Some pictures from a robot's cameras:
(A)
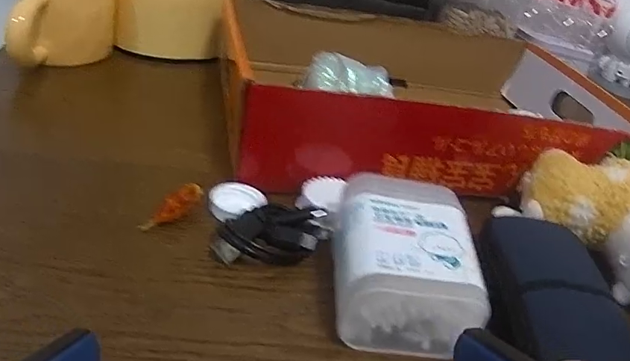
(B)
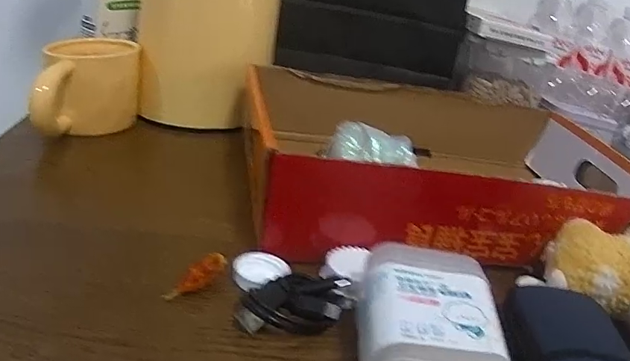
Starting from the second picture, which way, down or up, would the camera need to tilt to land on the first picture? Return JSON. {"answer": "down"}
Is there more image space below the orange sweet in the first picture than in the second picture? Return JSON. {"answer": "yes"}
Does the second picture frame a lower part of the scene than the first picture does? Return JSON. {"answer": "no"}
